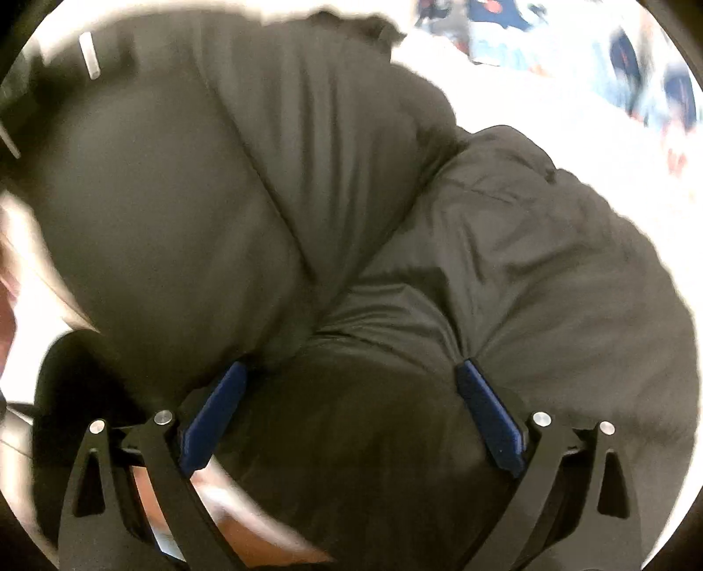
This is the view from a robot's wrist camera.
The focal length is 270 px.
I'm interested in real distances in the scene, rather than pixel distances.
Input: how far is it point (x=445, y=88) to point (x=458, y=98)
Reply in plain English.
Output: Around 0.070m.
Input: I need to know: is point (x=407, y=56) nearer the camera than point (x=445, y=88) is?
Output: No
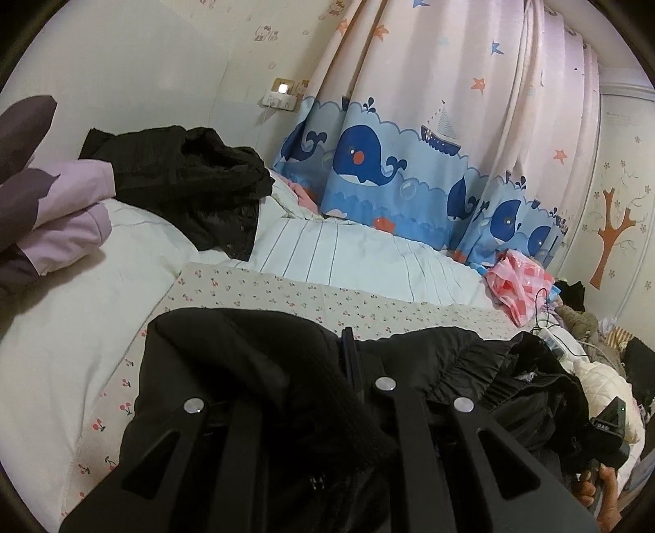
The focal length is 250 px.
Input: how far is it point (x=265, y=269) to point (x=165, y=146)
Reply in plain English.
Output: Around 0.379m.
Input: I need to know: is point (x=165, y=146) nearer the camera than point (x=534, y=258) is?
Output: Yes
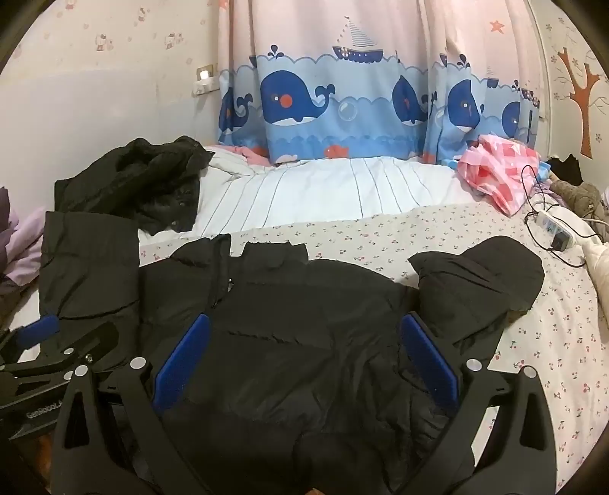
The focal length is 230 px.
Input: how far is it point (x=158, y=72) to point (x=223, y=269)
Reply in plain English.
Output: Around 1.162m.
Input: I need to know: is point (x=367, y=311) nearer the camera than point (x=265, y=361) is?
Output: No
